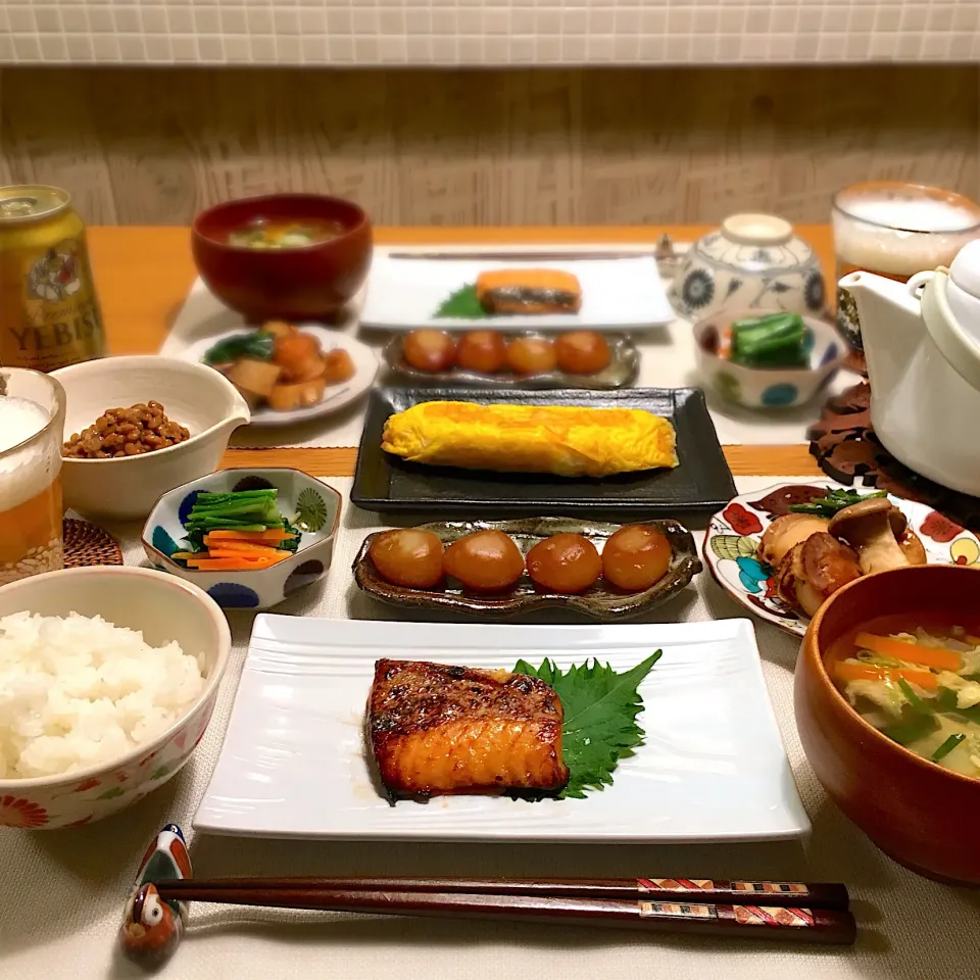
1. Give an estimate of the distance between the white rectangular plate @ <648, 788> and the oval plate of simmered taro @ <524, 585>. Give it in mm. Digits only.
140
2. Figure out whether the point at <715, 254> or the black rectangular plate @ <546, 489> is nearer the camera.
black rectangular plate @ <546, 489>
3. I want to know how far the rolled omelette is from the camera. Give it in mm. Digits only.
734
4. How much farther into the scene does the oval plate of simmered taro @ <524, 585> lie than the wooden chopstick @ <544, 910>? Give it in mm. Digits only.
152
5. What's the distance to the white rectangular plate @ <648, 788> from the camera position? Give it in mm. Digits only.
547
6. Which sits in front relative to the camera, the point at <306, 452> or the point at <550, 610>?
point at <550, 610>
